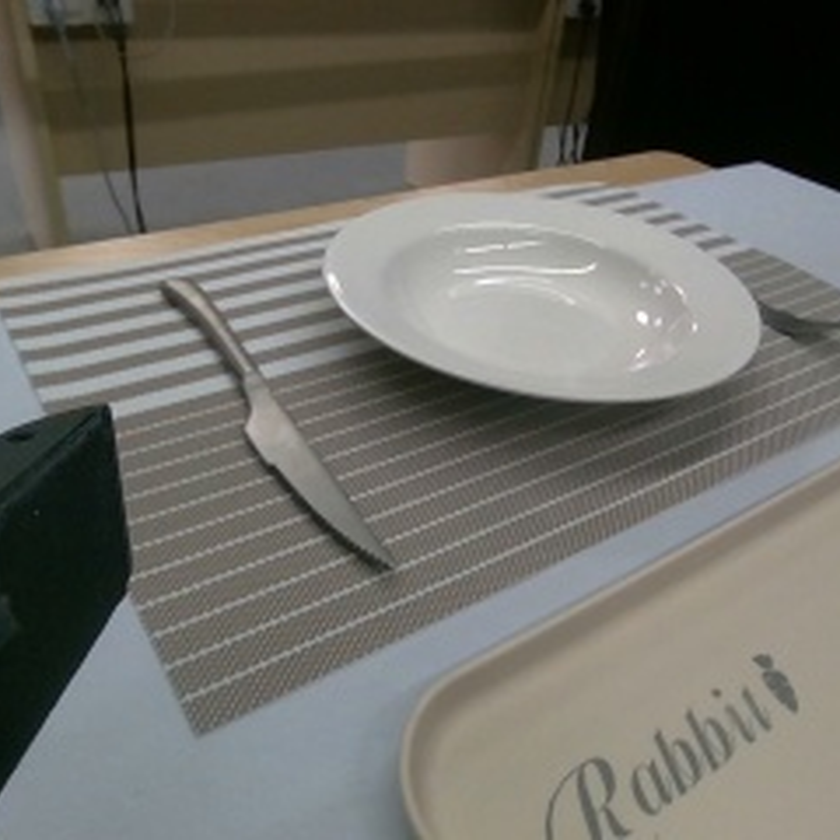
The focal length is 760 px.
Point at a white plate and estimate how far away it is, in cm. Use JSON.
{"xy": [547, 299], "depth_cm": 41.9}
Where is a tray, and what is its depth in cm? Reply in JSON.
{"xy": [729, 705], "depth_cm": 22.7}
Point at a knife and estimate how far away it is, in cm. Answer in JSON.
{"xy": [278, 446], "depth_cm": 30.5}
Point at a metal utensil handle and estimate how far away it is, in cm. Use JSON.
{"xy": [187, 295], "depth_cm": 39.0}
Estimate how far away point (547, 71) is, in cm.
189.5
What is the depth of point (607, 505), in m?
0.299
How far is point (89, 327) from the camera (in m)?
0.371
